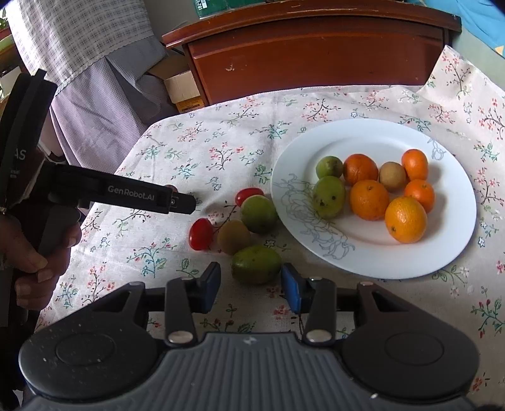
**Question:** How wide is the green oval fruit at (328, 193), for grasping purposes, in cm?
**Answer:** Maybe 2.6 centimeters.

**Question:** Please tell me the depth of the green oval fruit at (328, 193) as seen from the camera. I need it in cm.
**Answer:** Maybe 17.6 centimeters.

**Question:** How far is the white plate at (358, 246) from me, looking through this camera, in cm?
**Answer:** The white plate at (358, 246) sits about 15.9 centimeters away.

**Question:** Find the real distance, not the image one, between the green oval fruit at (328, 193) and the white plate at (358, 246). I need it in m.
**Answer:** Around 0.047 meters, point to point.

